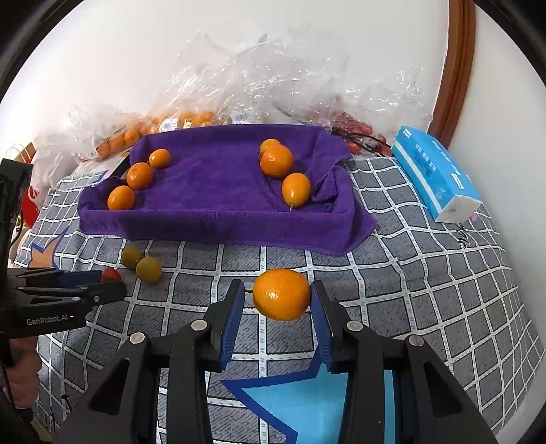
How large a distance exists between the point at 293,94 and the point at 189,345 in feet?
1.126

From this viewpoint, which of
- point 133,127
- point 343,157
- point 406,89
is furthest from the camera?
point 133,127

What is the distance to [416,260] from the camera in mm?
179

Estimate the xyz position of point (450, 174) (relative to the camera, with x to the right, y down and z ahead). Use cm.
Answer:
(22.4, -7.5, 19.5)

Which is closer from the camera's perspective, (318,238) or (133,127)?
(318,238)

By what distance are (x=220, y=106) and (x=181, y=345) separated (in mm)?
425

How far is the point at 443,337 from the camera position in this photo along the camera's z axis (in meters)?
0.128

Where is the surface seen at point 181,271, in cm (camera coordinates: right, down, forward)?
(-9.1, 3.8, 18.5)

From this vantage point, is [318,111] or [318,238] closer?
[318,238]

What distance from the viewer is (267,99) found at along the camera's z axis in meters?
0.298

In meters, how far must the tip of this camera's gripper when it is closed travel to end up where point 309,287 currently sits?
0.023

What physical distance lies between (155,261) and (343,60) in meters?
0.345

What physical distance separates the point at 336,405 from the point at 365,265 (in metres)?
0.126

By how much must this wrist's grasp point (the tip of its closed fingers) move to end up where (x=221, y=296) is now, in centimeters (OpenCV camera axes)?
(-4.9, 1.9, 4.1)

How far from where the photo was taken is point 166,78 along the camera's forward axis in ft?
0.964

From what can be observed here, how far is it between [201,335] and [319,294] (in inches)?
2.33

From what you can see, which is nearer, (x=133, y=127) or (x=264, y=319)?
(x=264, y=319)

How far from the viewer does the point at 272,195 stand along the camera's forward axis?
23.5cm

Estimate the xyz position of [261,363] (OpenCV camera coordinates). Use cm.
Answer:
(-1.2, 9.7, 13.4)

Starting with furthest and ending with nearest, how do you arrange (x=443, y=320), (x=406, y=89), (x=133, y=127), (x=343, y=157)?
(x=133, y=127) → (x=406, y=89) → (x=343, y=157) → (x=443, y=320)

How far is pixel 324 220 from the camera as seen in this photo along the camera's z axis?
0.181m

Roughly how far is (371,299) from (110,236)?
29.8 cm

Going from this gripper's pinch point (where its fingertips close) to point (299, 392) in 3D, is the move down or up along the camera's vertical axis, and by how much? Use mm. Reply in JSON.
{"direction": "down", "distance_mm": 76}

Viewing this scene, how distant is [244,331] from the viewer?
150 mm

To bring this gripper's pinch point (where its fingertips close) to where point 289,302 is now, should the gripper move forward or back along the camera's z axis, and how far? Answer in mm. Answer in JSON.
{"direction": "back", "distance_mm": 25}

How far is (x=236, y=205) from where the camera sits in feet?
0.766

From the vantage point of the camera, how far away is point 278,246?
0.199 m
